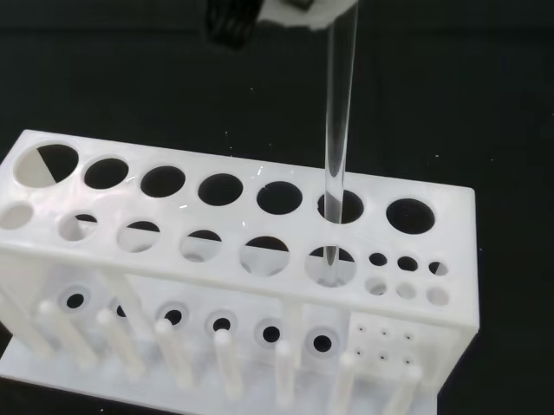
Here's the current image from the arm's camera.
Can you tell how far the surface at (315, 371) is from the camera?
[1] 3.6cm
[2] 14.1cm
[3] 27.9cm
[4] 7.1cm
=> [3]
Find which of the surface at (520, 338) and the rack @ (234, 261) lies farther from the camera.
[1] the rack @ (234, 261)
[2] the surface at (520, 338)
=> [2]
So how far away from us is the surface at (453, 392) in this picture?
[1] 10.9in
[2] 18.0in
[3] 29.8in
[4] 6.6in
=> [1]
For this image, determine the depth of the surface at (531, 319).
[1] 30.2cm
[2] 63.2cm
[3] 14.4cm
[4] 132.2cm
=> [1]
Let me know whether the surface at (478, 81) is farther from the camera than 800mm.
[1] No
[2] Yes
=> [1]
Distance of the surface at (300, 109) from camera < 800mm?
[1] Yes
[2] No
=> [1]
